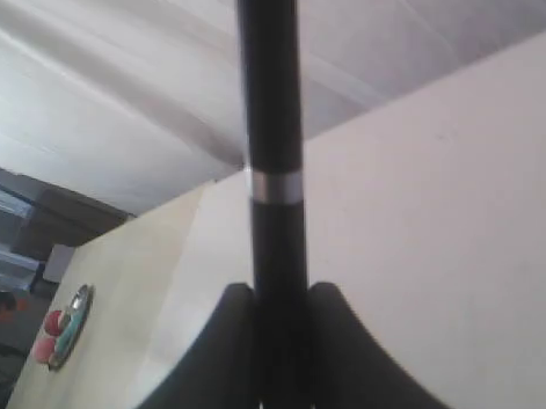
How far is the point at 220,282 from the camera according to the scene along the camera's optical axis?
35.40 inches

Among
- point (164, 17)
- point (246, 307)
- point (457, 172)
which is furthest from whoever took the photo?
point (164, 17)

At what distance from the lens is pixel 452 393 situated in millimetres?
428

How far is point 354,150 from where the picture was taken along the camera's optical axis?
0.714m

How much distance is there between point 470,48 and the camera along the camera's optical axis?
2.253ft

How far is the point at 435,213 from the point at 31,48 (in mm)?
784

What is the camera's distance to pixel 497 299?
42.9 cm

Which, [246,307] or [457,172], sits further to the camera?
[457,172]

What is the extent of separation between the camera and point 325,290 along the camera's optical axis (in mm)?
112

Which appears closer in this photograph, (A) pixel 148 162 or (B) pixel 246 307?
(B) pixel 246 307

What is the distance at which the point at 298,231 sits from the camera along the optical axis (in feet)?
0.329

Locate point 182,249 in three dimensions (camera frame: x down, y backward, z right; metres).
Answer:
(0.090, -1.146, -0.181)

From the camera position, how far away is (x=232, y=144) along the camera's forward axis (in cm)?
112.7

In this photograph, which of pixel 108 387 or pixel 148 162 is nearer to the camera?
pixel 108 387

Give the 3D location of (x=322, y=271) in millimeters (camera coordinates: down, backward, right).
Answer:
(76, -651, 56)

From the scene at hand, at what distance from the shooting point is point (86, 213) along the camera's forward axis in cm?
210.0

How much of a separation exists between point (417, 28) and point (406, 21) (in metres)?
0.017

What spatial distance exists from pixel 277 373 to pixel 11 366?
2.694 metres

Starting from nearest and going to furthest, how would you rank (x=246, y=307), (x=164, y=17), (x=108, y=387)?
(x=246, y=307) < (x=164, y=17) < (x=108, y=387)

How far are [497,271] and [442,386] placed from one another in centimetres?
9.6

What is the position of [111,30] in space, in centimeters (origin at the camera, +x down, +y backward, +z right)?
(-26.9, -87.3, -24.9)

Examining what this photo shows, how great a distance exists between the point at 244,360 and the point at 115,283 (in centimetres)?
150.7

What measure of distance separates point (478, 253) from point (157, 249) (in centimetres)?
96.1
